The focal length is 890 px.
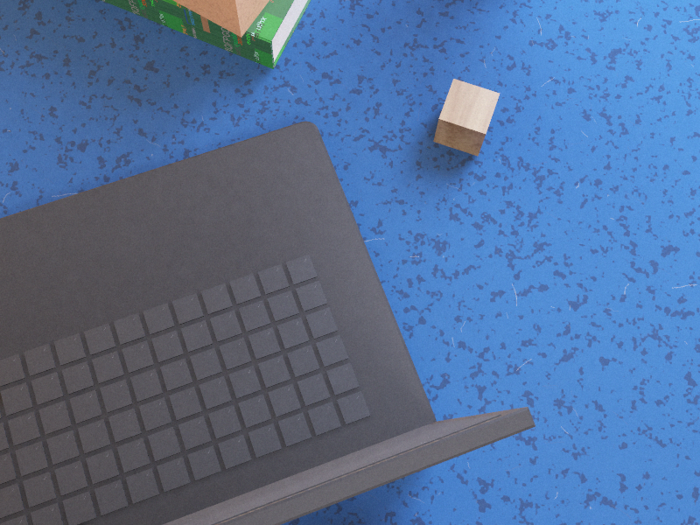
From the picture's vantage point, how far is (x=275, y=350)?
0.554 meters

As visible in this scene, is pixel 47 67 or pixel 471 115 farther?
pixel 47 67

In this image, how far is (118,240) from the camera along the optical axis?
0.577 m

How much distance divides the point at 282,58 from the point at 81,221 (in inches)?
7.24

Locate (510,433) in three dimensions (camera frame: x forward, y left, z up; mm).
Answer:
(339, -61, -65)

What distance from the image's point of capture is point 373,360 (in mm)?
554

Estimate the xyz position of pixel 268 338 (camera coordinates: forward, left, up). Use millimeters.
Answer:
(556, 51, -47)

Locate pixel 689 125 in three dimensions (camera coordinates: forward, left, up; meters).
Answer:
(0.628, -0.240, 0.097)

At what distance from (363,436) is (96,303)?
0.615ft

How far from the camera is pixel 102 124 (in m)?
0.618

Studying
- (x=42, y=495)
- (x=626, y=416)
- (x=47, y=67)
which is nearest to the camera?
(x=42, y=495)

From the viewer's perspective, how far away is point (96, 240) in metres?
0.577

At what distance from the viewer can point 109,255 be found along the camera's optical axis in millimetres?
573

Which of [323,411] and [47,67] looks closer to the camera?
[323,411]

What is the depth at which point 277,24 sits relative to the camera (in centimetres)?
60.9

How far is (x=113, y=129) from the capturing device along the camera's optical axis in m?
0.617

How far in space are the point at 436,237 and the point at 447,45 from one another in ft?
0.494

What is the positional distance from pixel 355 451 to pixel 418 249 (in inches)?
5.55

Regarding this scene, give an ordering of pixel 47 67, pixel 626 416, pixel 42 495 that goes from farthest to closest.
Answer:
pixel 47 67 > pixel 626 416 > pixel 42 495

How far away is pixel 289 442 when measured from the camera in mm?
535

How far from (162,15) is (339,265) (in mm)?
226

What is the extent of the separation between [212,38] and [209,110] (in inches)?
2.12
